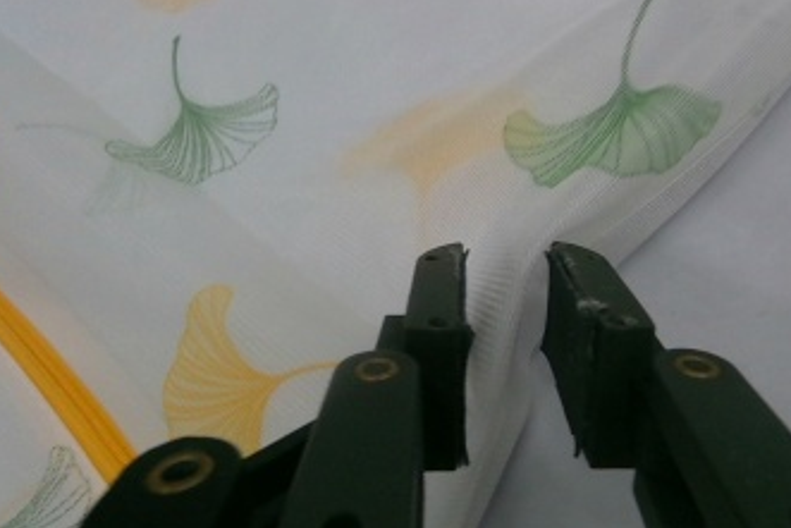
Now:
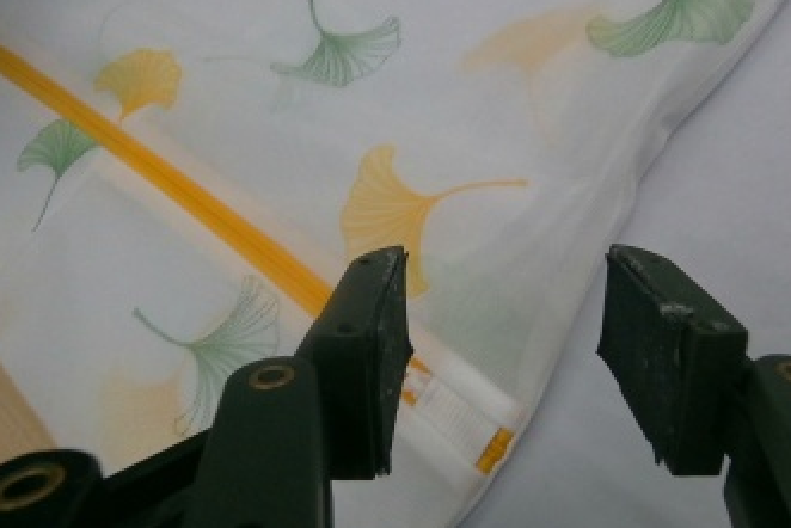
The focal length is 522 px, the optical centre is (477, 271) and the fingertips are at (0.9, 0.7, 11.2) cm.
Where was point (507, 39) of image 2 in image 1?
[404, 133]
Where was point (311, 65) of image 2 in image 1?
[165, 147]
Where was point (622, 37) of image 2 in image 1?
[550, 151]
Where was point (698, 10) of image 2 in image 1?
[636, 126]
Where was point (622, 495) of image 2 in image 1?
out of view
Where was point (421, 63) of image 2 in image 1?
[296, 159]
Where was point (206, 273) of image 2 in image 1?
[10, 433]
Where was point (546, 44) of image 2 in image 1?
[450, 147]
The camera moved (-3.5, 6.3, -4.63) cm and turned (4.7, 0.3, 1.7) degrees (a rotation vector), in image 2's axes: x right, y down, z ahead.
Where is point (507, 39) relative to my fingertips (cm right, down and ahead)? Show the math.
Same point in image 1: (404, 133)
Lens distortion: small
With the camera's turn undone = (404, 133) rotated by (-4.7, -0.3, -1.7) degrees = (399, 180)
Parallax in y = 180 − 39 = 141 px
Pixels from centre = 180 − 271 = -91 px
Depth = (focal length × move down − pixels from centre × move ahead) / parallax = (522 × 6.3 − (-91) × (-4.63)) / 141 = (3288.6 − 421.33) / 141 = 2867.27 / 141 = 20.3 cm
Right of the camera = (x − centre x) × depth / focal length = (507 − 477) × 20.3 / 522 = 1.2 cm
Down from the camera = (y − centre y) × depth / focal length = (39 − 271) × 20.3 / 522 = -9.0 cm
Offset = (right, down, depth) − fingertips = (1.2, -9.0, 20.3) − (0.9, 0.7, 11.2) = (0.3, -9.7, 9.1) cm
Would closing now pinch that exact spot? no
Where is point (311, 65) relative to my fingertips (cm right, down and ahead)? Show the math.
Same point in image 1: (165, 147)
Lens distortion: small
With the camera's turn undone = (165, 147) rotated by (-4.7, -0.3, -1.7) degrees = (163, 200)
Parallax in x = 163 − 311 = -148 px
Pixels from centre = 163 − 477 = -314 px
Depth = (focal length × move right − pixels from centre × move ahead) / parallax = (522 × (-3.5) − (-314) × (-4.63)) / (-148) = (-1827 − 1453.82) / (-148) = -3280.82 / (-148) = 22.2 cm
Right of the camera = (x − centre x) × depth / focal length = (311 − 477) × 22.2 / 522 = -7.1 cm
Down from the camera = (y − centre y) × depth / focal length = (65 − 271) × 22.2 / 522 = -8.8 cm
Offset = (right, down, depth) − fingertips = (-7.1, -8.8, 22.2) − (0.9, 0.7, 11.2) = (-8.0, -9.5, 11.0) cm
Would closing now pinch that exact spot? no
